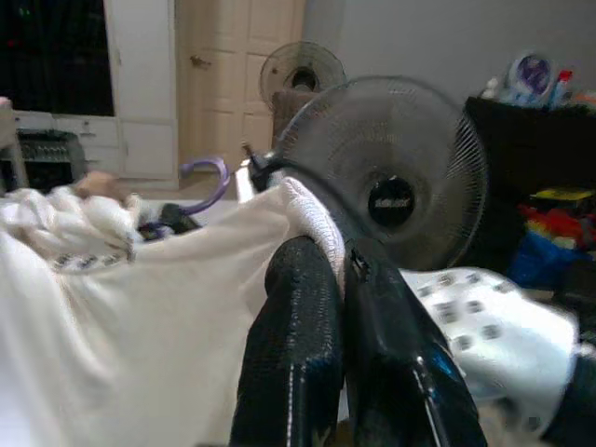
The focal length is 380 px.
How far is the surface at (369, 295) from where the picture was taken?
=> 69 millimeters
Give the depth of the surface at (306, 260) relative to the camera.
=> 77 millimeters
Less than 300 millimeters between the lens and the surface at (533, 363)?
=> Yes
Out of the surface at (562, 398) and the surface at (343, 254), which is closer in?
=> The surface at (343, 254)
